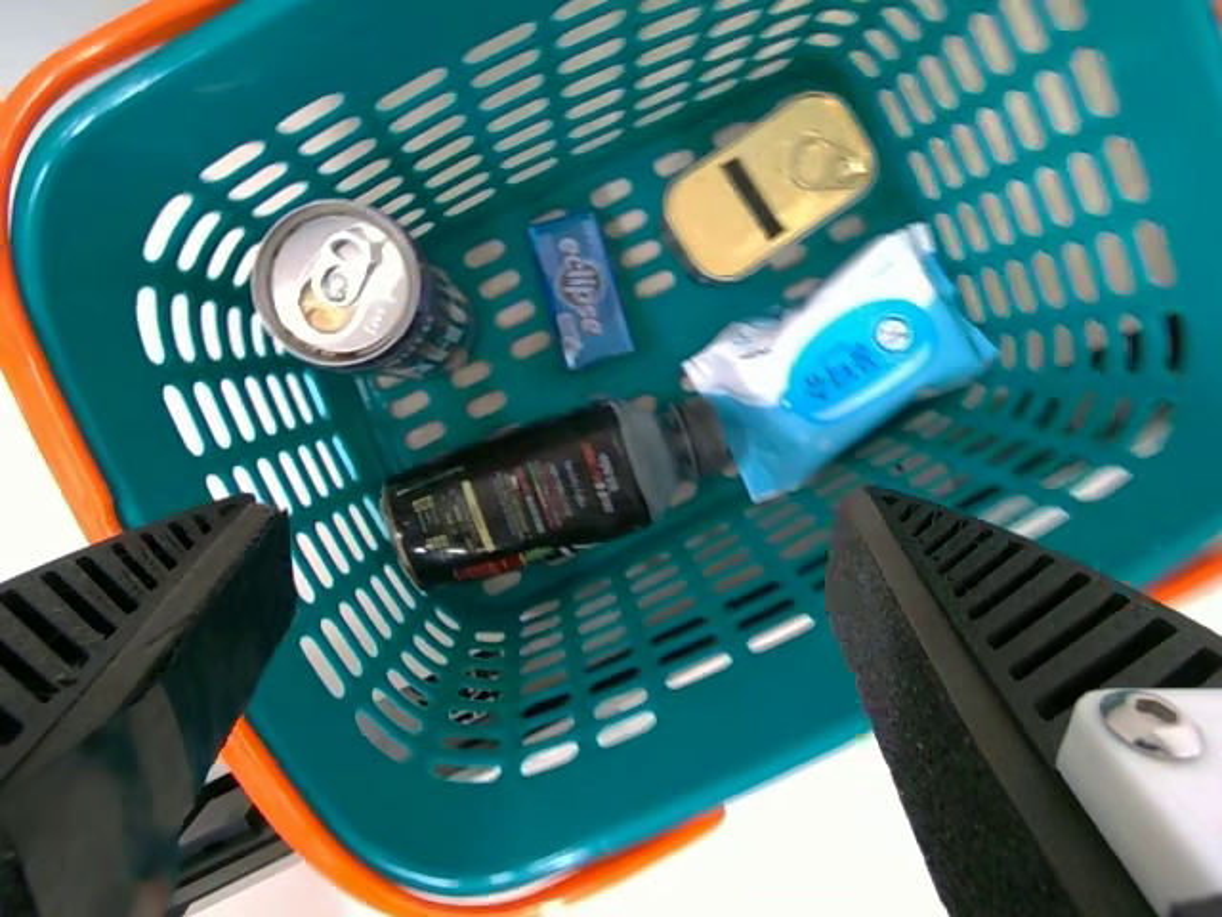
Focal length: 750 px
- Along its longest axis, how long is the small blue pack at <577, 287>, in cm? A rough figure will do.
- Approximately 7 cm.
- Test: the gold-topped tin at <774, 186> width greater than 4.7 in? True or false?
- False.
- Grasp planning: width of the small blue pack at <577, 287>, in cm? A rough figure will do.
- Approximately 4 cm.
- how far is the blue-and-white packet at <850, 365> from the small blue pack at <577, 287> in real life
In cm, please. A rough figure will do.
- Approximately 14 cm.
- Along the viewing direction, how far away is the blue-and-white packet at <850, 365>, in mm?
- Approximately 353 mm.
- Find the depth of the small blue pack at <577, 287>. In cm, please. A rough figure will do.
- Approximately 37 cm.
